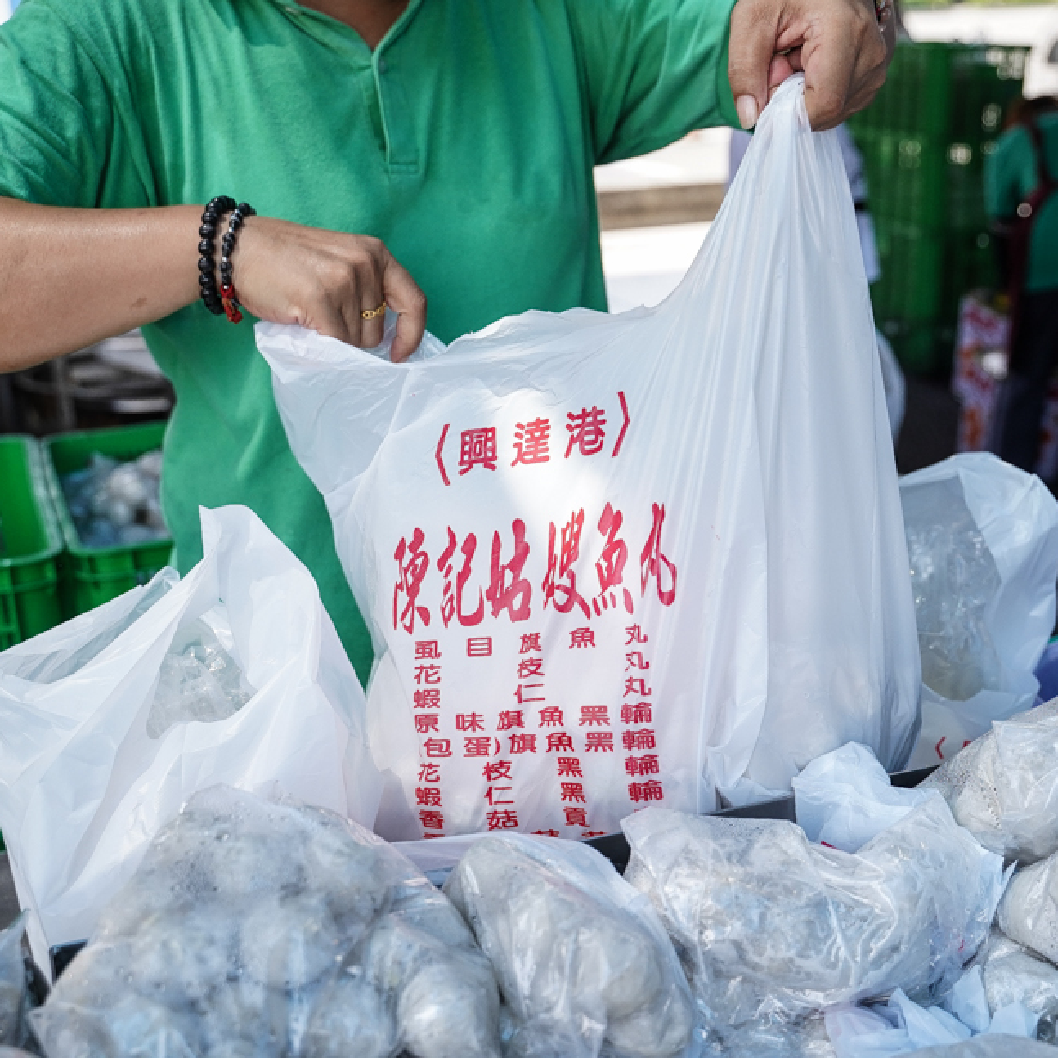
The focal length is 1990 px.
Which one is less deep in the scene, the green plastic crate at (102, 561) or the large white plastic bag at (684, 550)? the large white plastic bag
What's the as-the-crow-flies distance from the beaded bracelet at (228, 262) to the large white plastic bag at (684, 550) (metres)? about 0.34 m
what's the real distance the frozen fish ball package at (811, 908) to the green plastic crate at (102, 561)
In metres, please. about 1.00 m
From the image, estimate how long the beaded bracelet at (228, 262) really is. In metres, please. about 0.07 m
